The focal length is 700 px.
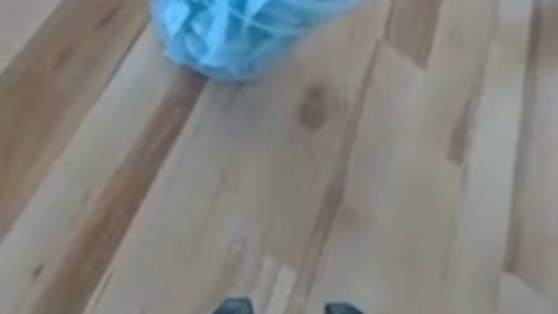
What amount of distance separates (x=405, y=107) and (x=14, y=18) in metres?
0.255

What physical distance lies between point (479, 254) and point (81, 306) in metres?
0.259

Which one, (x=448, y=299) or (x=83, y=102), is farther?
(x=448, y=299)

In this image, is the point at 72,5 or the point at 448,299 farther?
the point at 448,299

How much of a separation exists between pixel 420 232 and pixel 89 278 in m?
0.210

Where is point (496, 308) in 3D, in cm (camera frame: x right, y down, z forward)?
(13.1, 9.2, 42.7)

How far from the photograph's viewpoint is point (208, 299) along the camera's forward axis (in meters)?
0.325

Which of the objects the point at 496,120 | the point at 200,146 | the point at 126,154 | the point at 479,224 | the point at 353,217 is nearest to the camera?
the point at 126,154

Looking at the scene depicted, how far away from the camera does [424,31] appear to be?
53.5 cm

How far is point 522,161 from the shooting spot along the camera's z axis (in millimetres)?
519

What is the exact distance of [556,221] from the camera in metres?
0.503

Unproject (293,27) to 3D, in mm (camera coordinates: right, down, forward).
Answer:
(6, -63, 350)

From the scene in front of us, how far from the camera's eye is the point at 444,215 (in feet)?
1.457

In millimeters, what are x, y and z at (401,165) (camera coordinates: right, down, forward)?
(76, 6, 447)

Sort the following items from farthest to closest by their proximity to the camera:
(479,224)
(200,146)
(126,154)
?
(479,224) → (200,146) → (126,154)

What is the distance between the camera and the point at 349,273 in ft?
1.243

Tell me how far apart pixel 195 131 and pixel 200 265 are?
77 mm

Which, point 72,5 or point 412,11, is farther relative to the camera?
point 412,11

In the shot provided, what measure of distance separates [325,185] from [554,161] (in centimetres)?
22.7

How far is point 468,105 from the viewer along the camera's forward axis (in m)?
0.519

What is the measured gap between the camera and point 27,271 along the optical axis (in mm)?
286

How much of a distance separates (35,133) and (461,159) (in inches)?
11.23

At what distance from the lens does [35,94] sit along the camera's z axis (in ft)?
1.089
